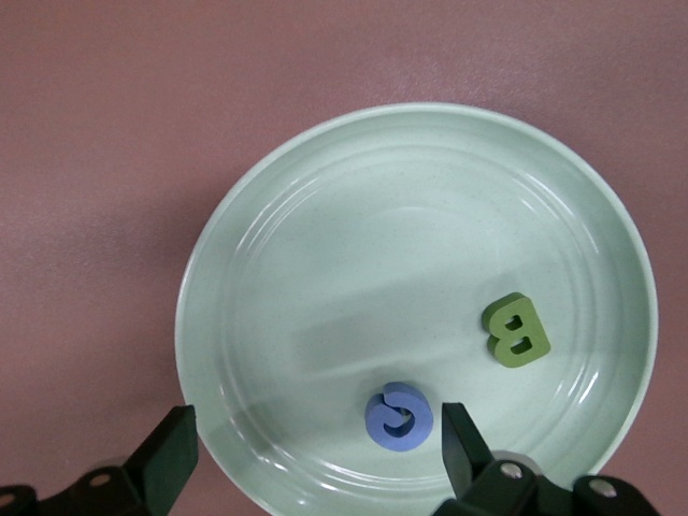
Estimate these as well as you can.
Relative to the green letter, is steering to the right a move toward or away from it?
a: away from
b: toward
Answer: b
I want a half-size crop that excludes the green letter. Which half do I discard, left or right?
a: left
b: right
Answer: b
